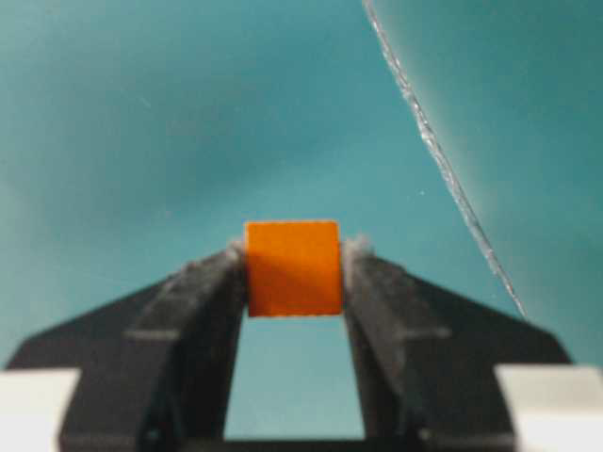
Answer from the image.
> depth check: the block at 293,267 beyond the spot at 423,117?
no
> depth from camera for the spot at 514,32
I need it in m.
0.316
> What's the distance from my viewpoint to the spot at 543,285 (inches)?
11.9
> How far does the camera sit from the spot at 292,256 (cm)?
15.3
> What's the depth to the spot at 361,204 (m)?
0.298
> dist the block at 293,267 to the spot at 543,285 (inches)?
7.7
